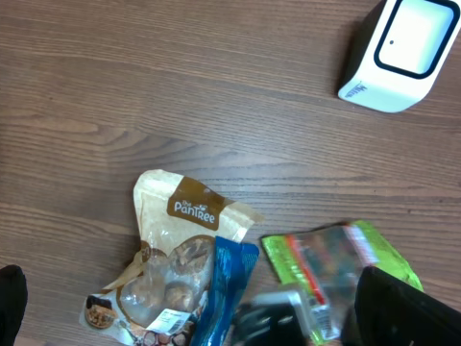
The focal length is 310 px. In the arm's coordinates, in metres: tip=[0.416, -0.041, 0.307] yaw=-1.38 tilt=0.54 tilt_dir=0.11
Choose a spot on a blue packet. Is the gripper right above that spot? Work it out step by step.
Blue packet: pixel (235, 255)
Where the gripper would land: (173, 223)
Error right in the image ~ 0.076 m
Error up in the image ~ -0.039 m
Image right, in the arm's axes = (cos(yaw), sin(yaw)) = (cos(-1.38), sin(-1.38)) = (0.190, -0.982)
Image up, in the arm's axes = (-sin(yaw), cos(yaw)) = (0.982, 0.190)
Move = error right * image right + error up * image up = 0.076 * (0.190, -0.982) + (-0.039) * (0.982, 0.190) = (-0.024, -0.082) m
Target = tip + move = (0.416, -0.041) + (-0.024, -0.082) = (0.392, -0.123) m
Length of the move = sqrt((-0.024)**2 + (-0.082)**2) = 0.085 m
Lined up (within 0.02 m)? 0.085 >= 0.02, so no
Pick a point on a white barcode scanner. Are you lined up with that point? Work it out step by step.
White barcode scanner: pixel (403, 39)
Where the gripper would land: (173, 223)
Error right in the image ~ 0.260 m
Error up in the image ~ 0.213 m
Image right, in the arm's axes = (cos(yaw), sin(yaw)) = (cos(-1.38), sin(-1.38)) = (0.190, -0.982)
Image up, in the arm's axes = (-sin(yaw), cos(yaw)) = (0.982, 0.190)
Move = error right * image right + error up * image up = 0.260 * (0.190, -0.982) + 0.213 * (0.982, 0.190) = (0.259, -0.215) m
Target = tip + move = (0.416, -0.041) + (0.259, -0.215) = (0.675, -0.256) m
Length of the move = sqrt(0.259**2 + (-0.215)**2) = 0.337 m
Lined up (within 0.02 m)? 0.337 >= 0.02, so no
